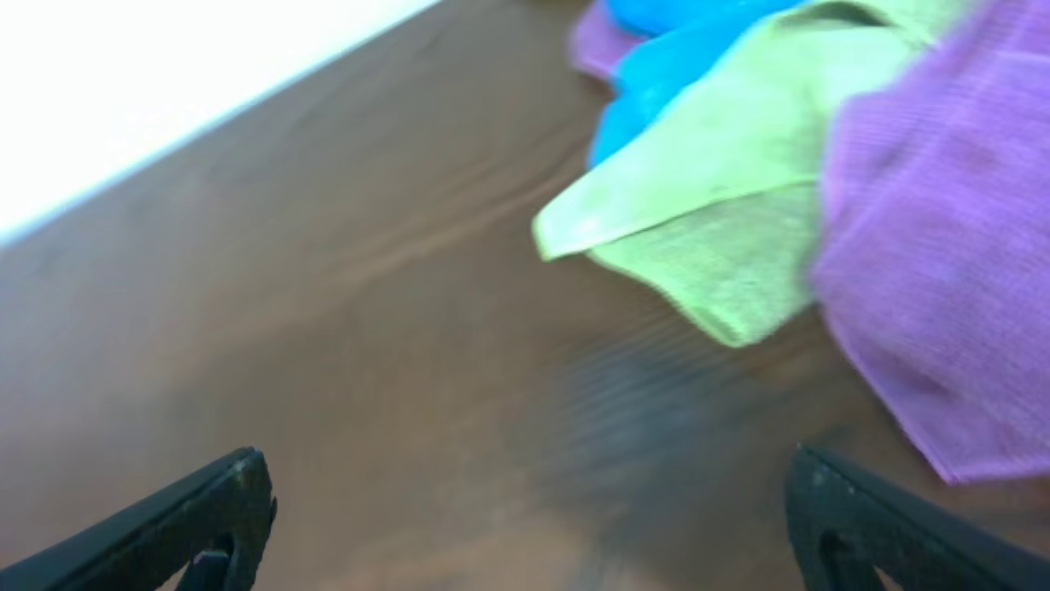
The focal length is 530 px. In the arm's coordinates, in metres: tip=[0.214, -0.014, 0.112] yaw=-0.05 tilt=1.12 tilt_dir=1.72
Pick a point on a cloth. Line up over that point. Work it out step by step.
Cloth: at (931, 271)
Spot straight below the gripper: below the picture
Error right in the picture ≈ 0.116 m
Error up in the picture ≈ 0.091 m
Picture right, in the arm's axes = (cos(yaw), sin(yaw)) = (cos(-0.05), sin(-0.05)) = (0.999, -0.050)
Picture up, in the arm's axes = (-sin(yaw), cos(yaw)) = (0.050, 0.999)
Move = error right · picture right + error up · picture up = 0.116 · (0.999, -0.050) + 0.091 · (0.050, 0.999) = (0.120, 0.085) m
Target = tip + move = (0.214, -0.014) + (0.120, 0.085) = (0.334, 0.071) m
Distance to move = √(0.120² + 0.085²) = 0.147 m
Lined up before the move (within 0.02 m)? 0.147 ≥ 0.02, so no
